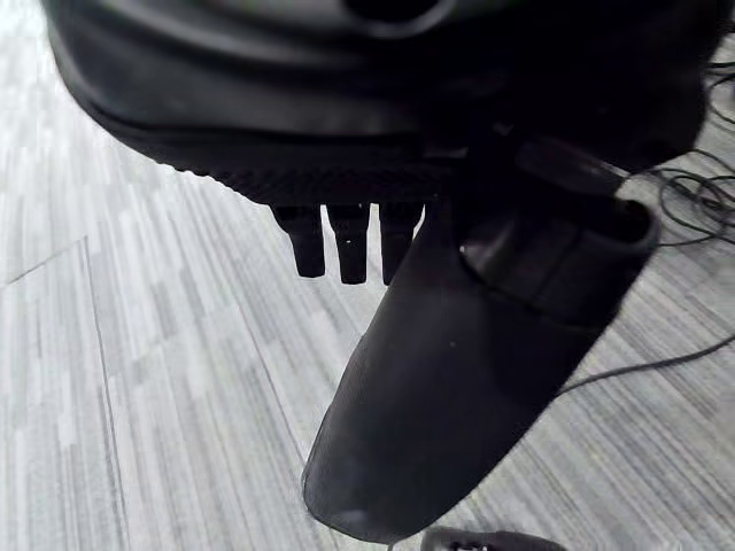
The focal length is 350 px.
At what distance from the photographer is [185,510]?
0.562 meters

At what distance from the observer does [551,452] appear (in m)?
0.489

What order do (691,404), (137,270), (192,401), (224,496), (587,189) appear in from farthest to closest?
(137,270) → (192,401) → (224,496) → (691,404) → (587,189)

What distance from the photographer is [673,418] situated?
0.477 m

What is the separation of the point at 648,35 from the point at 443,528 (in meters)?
0.551

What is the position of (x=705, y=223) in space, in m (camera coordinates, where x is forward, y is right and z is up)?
(0.583, 0.540, 0.116)

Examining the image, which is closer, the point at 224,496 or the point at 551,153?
the point at 551,153

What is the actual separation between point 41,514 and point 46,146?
1.295 metres

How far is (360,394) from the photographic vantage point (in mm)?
83

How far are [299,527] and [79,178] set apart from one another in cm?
123.4

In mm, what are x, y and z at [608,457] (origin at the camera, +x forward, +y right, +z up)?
(474, 303, -225)

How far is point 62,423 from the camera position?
69.6 centimetres

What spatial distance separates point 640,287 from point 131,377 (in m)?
0.953

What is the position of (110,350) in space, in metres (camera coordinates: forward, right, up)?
(0.751, -0.590, -0.127)

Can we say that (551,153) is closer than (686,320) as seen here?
Yes

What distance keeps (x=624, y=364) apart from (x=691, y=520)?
0.655ft

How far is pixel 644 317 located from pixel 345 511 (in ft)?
1.962

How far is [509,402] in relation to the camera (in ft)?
0.204

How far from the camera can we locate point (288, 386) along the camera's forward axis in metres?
0.616

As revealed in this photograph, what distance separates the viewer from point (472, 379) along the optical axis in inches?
2.42

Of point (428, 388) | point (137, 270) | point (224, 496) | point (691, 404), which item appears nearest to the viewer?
point (428, 388)

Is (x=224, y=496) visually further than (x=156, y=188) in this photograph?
No

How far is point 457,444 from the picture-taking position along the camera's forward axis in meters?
0.072
